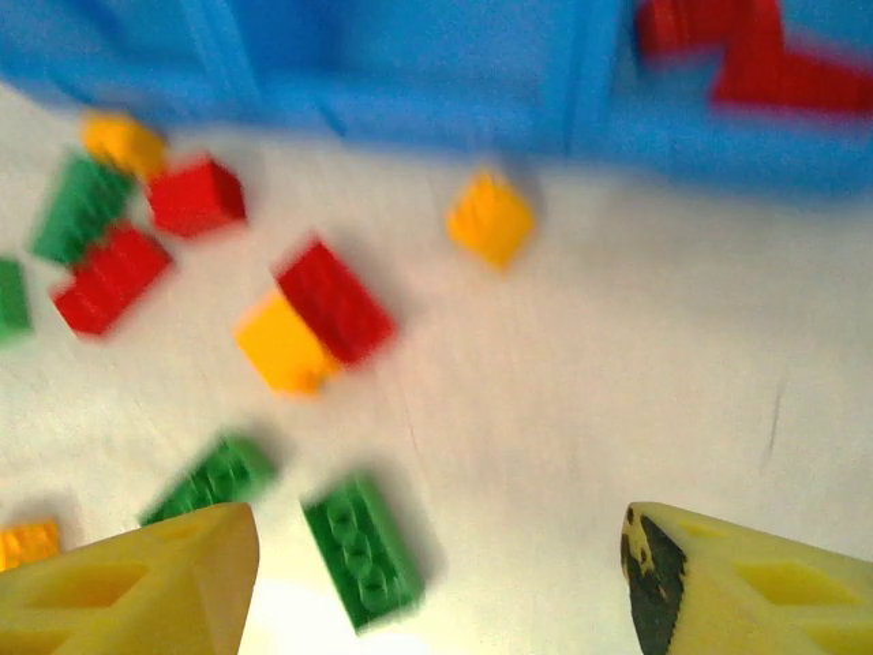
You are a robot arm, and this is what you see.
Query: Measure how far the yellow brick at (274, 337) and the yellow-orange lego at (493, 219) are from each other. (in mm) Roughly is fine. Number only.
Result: 118
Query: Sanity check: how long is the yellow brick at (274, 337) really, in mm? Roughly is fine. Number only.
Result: 51
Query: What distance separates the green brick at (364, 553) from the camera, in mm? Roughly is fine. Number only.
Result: 245
